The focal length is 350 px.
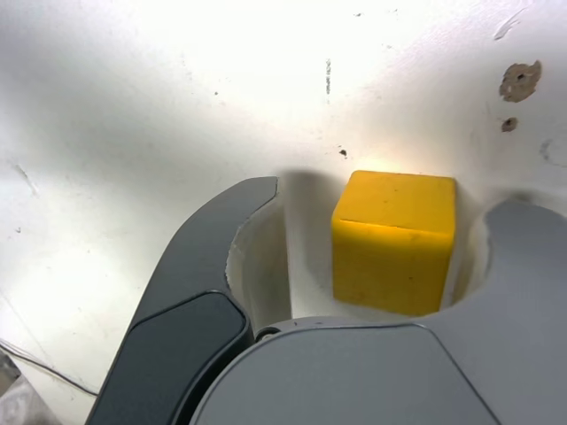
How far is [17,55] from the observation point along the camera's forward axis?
7.29 inches

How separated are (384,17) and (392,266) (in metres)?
0.085

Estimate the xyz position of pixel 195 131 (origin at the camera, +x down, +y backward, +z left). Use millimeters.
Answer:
(-40, -169, 42)

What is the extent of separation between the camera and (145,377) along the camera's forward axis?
0.061 metres

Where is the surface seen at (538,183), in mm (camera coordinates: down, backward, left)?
(-11, -126, -95)

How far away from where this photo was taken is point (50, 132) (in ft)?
0.685

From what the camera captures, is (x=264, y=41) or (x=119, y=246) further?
(x=119, y=246)

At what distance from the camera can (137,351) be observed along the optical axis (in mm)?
65

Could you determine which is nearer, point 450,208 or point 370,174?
point 450,208

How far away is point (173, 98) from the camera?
164 millimetres

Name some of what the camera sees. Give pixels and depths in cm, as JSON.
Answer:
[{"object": "yellow cube", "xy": [394, 240], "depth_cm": 11.4}]

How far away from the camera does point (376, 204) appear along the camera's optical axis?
12.5 cm

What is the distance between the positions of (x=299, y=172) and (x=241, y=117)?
0.036 m

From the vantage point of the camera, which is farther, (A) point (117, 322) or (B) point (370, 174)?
(A) point (117, 322)

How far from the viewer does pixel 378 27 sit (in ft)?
0.387

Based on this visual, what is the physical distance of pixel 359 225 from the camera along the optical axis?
0.385ft

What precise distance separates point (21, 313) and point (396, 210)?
44.8 cm
